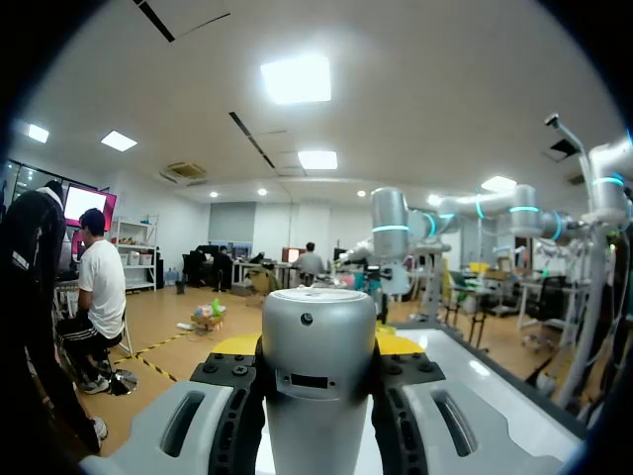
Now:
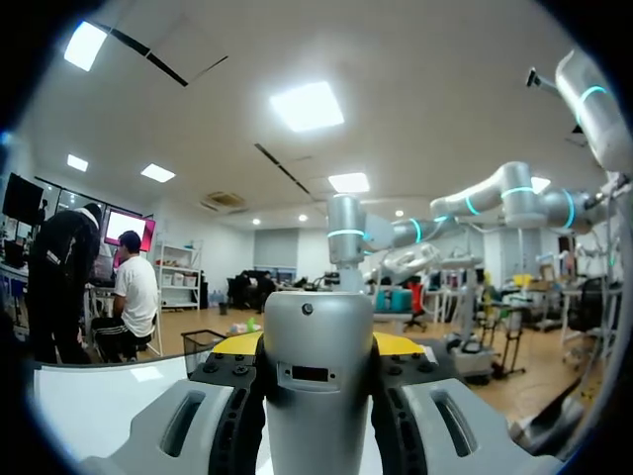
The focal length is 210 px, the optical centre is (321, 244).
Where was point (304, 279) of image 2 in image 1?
[260, 255]
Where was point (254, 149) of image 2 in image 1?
[228, 119]
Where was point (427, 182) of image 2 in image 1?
[396, 168]
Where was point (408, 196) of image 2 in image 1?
[374, 179]
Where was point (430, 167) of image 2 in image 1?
[403, 155]
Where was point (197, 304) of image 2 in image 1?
[153, 284]
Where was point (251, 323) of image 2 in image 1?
[216, 304]
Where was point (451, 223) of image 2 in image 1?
[455, 220]
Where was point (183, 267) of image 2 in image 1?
[139, 244]
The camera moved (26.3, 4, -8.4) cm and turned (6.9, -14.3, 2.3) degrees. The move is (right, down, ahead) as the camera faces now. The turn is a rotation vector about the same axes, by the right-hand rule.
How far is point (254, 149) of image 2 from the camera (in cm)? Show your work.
Match in image 1: (228, 119)
Lens distortion: too large to triangulate
Depth by eye ~ 253.8 cm
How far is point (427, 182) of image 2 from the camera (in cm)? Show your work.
Match in image 1: (396, 168)
Lens distortion: too large to triangulate
Depth by eye ~ 317.8 cm
